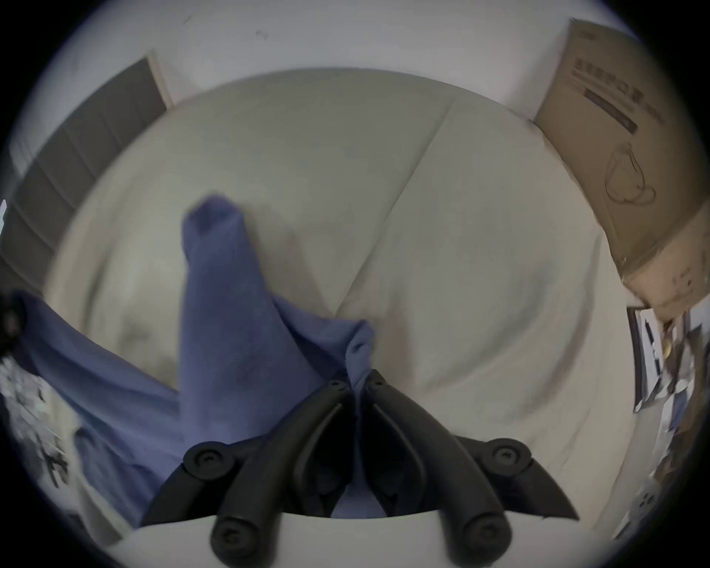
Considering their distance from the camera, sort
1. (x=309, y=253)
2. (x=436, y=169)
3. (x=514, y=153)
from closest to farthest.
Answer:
(x=309, y=253) → (x=436, y=169) → (x=514, y=153)

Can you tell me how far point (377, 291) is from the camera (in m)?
0.12

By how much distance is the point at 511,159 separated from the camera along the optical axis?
7.81 inches

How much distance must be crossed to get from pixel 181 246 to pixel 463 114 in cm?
43.6

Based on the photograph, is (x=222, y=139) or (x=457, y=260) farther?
(x=222, y=139)

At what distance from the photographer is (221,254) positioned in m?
0.12

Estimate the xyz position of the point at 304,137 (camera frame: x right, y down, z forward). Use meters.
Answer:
(-0.054, -0.156, 0.185)

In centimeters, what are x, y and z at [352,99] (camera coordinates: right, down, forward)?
(-0.4, -28.7, 24.3)

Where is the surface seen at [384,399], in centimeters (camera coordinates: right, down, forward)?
(1.2, 4.6, 7.5)

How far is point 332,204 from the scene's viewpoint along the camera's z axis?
144 millimetres

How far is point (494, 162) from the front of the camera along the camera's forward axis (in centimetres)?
18.7

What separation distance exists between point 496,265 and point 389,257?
0.08 m

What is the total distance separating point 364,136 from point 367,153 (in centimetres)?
3.7

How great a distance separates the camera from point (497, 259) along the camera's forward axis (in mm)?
131

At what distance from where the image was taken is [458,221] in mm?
142

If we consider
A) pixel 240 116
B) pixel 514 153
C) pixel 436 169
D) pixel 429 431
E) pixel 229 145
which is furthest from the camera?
pixel 240 116

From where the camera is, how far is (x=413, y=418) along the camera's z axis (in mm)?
64

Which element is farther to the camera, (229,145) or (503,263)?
(229,145)

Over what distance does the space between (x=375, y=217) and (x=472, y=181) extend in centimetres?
11.3

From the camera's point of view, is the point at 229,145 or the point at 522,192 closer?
the point at 522,192

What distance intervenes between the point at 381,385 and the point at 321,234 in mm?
97

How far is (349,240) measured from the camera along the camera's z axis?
0.432 feet
